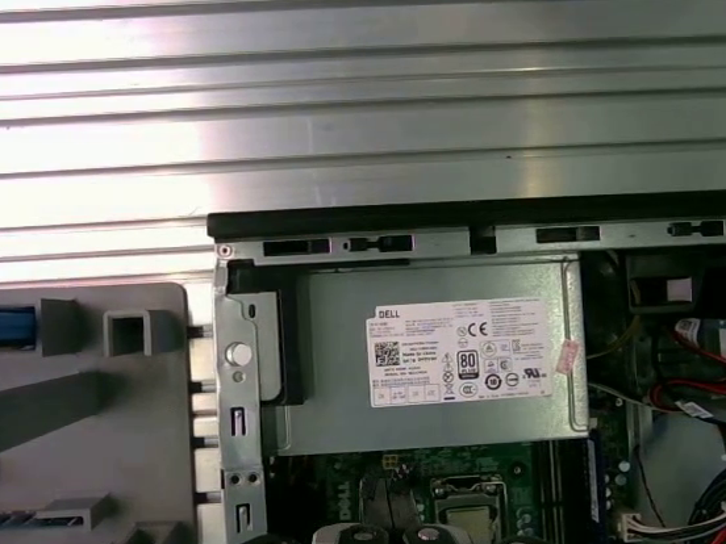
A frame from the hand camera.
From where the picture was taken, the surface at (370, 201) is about 15.0 inches away.
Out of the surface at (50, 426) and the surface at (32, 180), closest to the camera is the surface at (50, 426).
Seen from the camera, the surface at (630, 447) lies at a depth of 14.2 inches.
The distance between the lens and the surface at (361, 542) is 4.2 inches.
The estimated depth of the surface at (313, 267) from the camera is 8.4 inches.
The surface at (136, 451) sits 14.0 inches from the camera.
